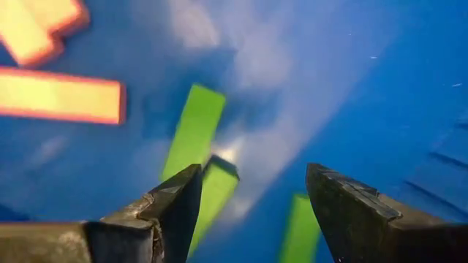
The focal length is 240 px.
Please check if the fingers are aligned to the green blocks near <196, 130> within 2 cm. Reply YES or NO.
NO
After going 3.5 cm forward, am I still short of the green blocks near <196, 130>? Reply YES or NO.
YES
